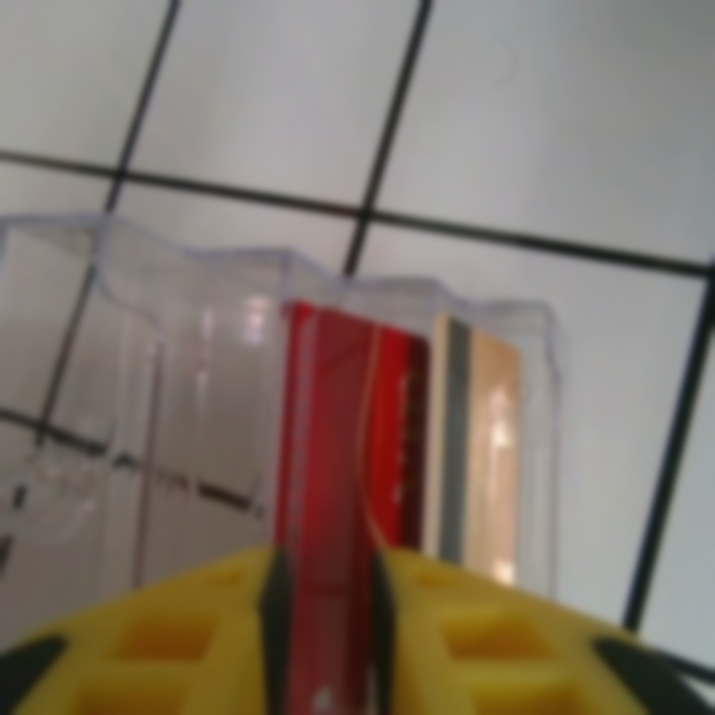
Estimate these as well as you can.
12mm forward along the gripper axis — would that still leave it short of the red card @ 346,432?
yes
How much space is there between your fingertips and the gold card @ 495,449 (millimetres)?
around 66mm
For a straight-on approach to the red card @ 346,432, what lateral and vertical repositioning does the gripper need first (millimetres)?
right 3mm, up 10mm
